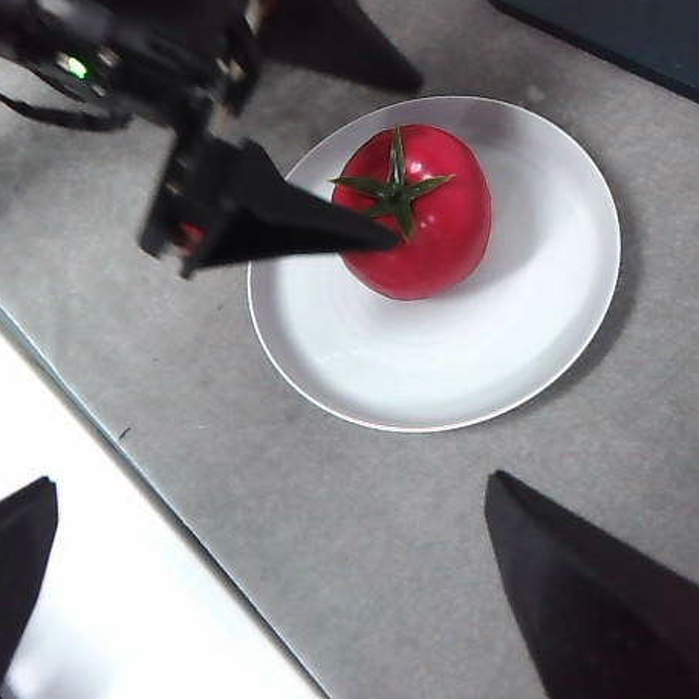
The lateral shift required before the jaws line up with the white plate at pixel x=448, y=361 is 9 cm right.
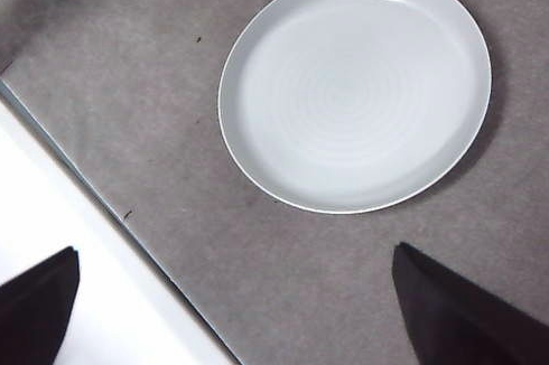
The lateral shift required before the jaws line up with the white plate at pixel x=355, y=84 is 9 cm right.
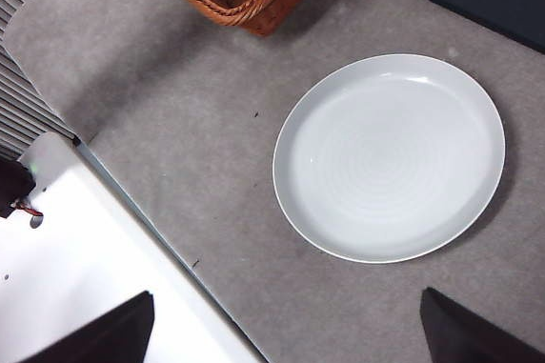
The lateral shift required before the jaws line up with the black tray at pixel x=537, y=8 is 21 cm right.
